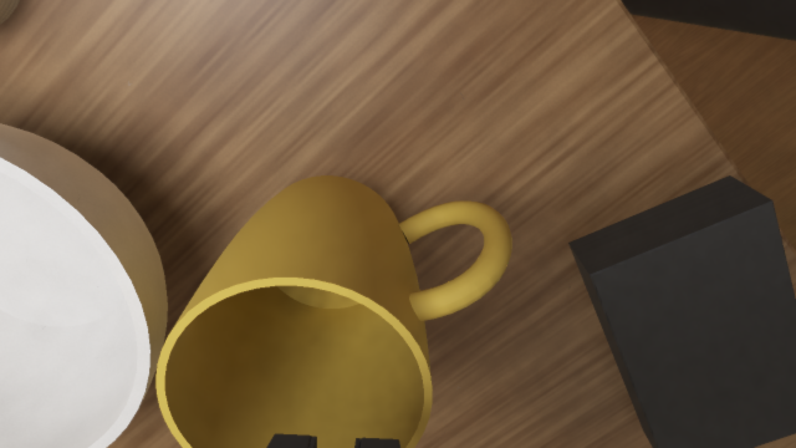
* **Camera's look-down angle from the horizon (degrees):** 67
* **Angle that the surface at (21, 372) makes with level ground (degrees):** 57
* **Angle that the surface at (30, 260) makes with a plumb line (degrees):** 90
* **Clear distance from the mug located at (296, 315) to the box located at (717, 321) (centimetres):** 5.6
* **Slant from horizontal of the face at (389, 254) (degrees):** 88
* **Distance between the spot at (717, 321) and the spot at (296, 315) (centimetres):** 19.6
